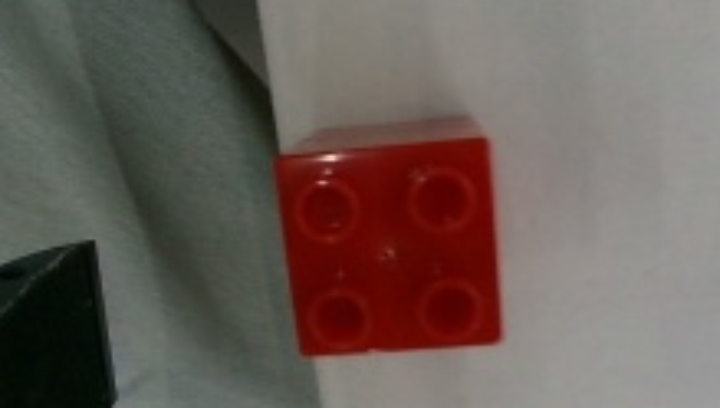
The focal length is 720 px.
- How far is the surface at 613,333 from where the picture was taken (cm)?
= 15
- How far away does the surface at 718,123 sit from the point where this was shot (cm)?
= 14
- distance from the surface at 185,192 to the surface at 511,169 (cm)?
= 12
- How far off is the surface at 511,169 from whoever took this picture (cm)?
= 14
